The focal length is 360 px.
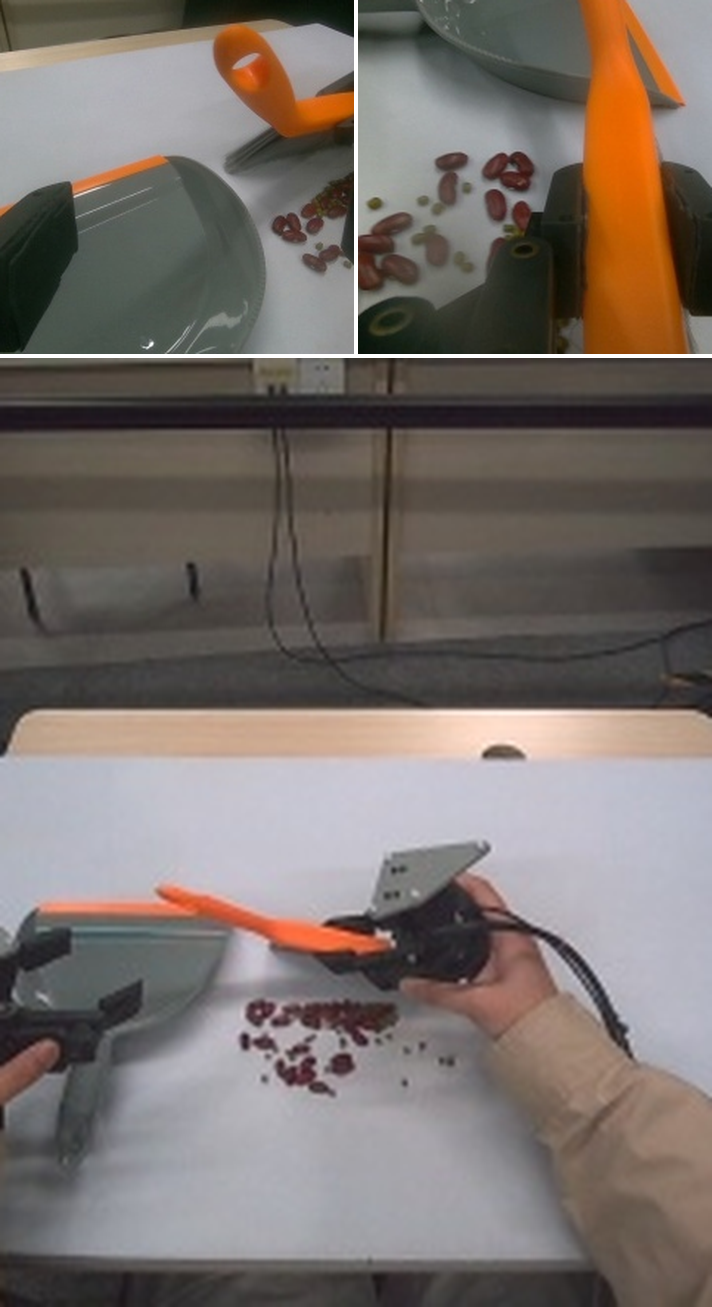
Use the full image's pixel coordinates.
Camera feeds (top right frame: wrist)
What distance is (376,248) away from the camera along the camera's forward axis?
152 millimetres

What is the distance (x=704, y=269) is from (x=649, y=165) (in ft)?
0.098

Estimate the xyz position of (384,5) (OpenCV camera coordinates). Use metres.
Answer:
(-0.086, -0.100, 0.220)

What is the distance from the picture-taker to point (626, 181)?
88 millimetres

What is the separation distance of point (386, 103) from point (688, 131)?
0.170 m

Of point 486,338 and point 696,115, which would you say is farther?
point 696,115

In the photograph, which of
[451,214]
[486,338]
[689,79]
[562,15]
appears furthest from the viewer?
[562,15]

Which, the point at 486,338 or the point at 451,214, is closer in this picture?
the point at 486,338

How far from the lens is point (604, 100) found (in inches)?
4.25

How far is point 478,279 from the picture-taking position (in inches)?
5.69

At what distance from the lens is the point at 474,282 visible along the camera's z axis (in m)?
0.144

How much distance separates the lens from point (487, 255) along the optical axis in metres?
0.151

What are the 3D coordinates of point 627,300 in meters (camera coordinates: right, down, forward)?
(0.019, 0.025, 0.070)

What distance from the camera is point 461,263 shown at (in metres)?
0.149

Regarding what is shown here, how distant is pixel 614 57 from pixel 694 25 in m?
0.194

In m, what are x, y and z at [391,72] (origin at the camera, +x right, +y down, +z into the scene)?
(-0.084, -0.062, 0.226)

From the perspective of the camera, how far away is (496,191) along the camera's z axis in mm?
168

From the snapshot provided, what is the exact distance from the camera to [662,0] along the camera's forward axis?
28.7cm

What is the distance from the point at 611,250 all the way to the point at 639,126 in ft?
0.124

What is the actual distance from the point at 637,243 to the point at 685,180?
0.024m

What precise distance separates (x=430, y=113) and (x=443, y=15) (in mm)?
68

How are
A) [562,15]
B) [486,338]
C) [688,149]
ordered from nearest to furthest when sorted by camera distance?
[486,338] → [688,149] → [562,15]

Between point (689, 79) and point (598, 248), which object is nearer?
point (598, 248)
